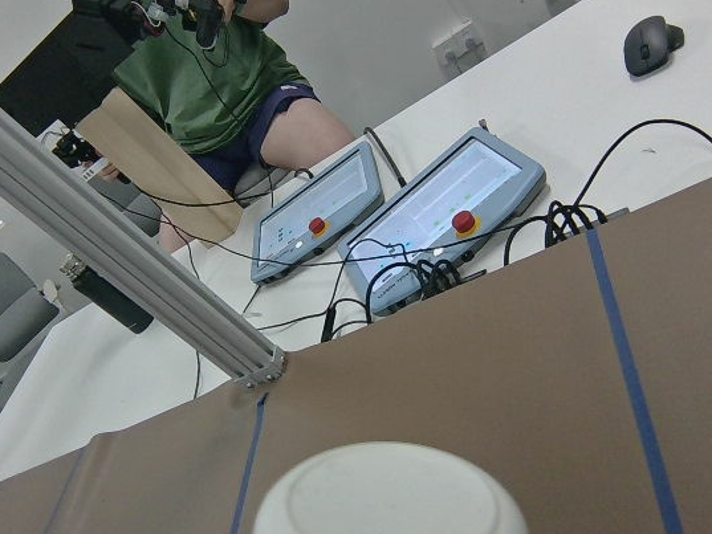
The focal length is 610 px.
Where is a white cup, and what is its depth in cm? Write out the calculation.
Position in the image: (381, 513)
Opposite edges: (257, 514), (521, 514)
Apparent size = 521 - 257 = 264 px
Real size ≈ 6.4 cm
Depth = focal length * real size / apparent size = 610 * 6.4 / 264 = 14.8 cm
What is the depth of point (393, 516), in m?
0.140
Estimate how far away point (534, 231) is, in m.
0.767
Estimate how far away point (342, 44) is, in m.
2.415
